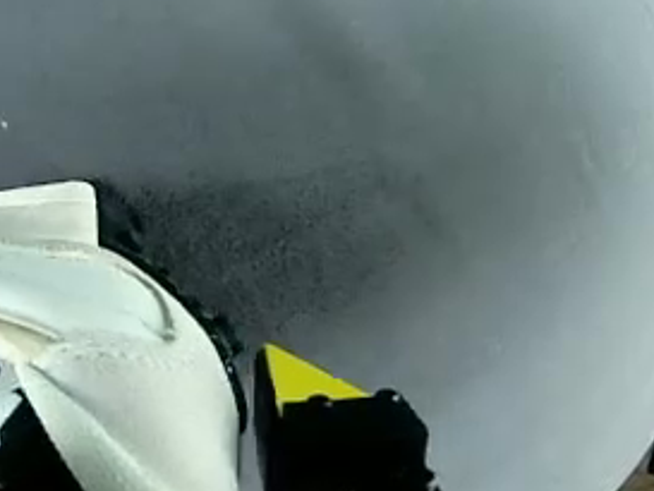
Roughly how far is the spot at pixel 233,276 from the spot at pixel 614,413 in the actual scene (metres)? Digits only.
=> 0.411
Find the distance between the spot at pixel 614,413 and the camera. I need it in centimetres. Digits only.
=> 40.0
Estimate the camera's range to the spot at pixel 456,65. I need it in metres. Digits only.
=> 0.221
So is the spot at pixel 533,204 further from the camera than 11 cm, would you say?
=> Yes
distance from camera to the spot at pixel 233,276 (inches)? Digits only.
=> 6.9
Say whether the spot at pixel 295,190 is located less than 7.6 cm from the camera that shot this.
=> No
